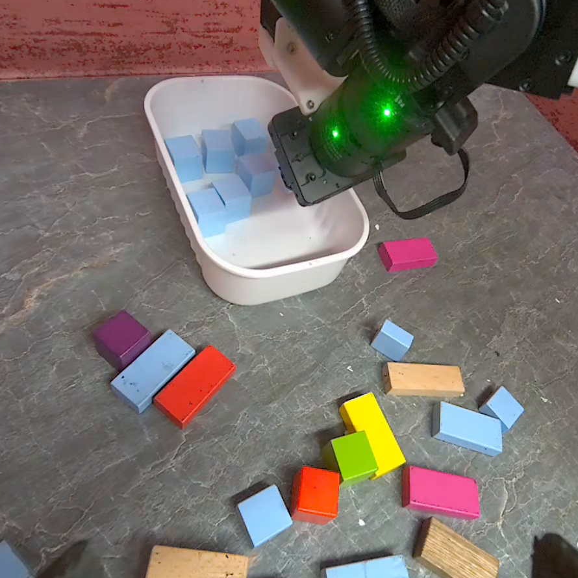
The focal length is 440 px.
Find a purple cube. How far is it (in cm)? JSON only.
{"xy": [121, 339], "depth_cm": 33.0}
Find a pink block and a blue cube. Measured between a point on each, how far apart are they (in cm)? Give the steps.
Pink block: at (441, 494), depth ≈ 34.8 cm
Blue cube: at (186, 153), depth ≈ 44.5 cm
Difference in the image plane ≈ 36.8 cm
Depth difference = 44.5 - 34.8 = 9.7 cm
Straight-line distance = √(difference in the image plane² + depth difference²) = √(36.8² + 9.7²) = 38.1 cm
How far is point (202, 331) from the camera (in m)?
0.38
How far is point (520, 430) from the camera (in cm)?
41.8
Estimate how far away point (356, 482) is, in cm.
33.6
